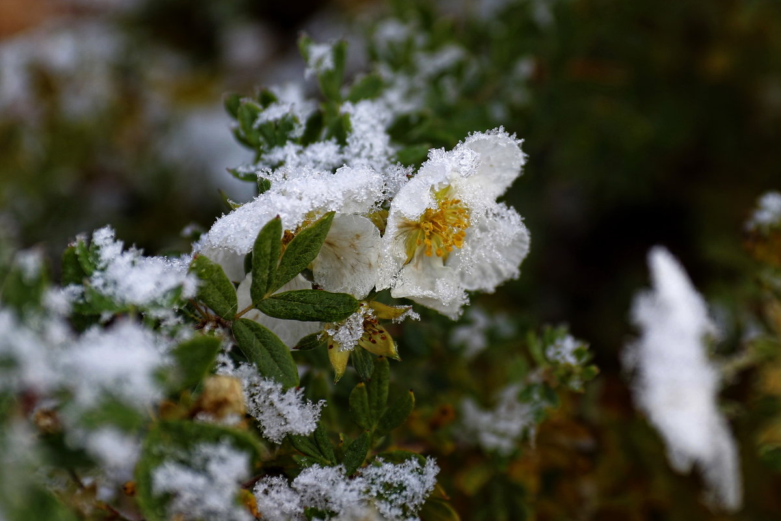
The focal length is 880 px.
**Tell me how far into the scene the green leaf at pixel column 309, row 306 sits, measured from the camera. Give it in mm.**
Roughly 116 mm.

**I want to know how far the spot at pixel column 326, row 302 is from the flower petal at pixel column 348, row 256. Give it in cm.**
Roughly 0.8 cm.

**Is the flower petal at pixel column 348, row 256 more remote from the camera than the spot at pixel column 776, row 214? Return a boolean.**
False

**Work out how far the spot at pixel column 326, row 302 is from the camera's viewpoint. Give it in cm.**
Roughly 11.6 cm.

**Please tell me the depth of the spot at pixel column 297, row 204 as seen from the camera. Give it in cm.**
Roughly 11.6 cm.

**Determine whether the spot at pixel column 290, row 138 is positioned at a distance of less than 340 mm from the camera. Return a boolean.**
True

